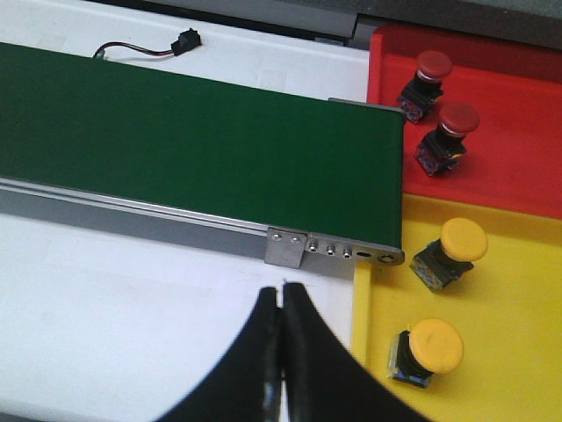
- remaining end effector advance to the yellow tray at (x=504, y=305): 0.246 m.
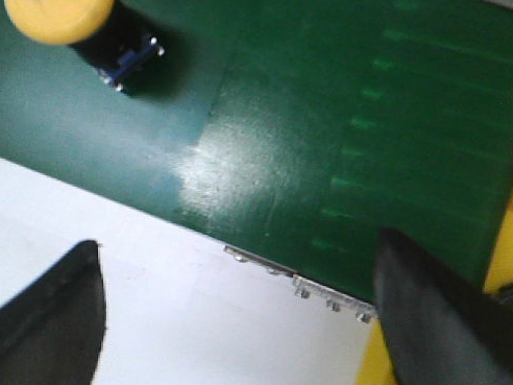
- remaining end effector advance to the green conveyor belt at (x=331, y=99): 0.129 m.
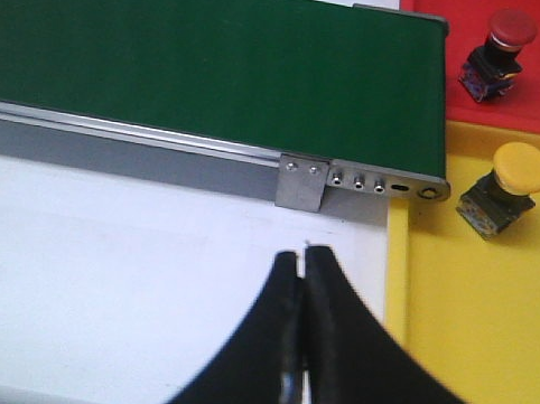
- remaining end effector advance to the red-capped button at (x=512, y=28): 0.340 m.
